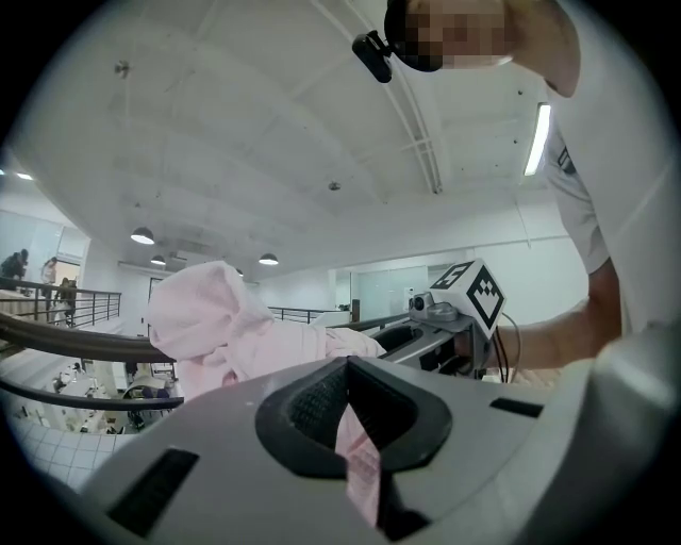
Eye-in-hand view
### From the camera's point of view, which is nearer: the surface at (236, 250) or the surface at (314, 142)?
The surface at (314, 142) is the nearer one.

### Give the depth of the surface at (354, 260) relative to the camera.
Roughly 3.89 meters.

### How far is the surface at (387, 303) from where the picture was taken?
5.06 meters.

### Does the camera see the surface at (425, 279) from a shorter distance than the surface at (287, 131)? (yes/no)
No.

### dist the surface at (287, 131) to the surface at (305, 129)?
Looks like 0.40 meters.

